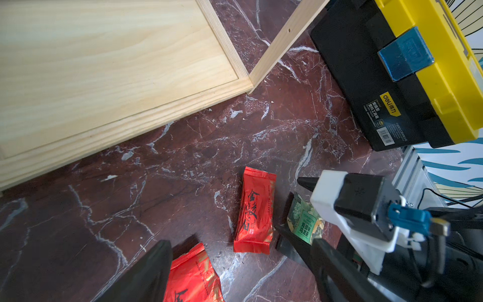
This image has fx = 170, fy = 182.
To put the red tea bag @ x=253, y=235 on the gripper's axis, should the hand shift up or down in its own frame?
It's down.
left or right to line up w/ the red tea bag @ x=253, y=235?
That's right.
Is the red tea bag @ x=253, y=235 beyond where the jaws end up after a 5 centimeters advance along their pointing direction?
Yes.
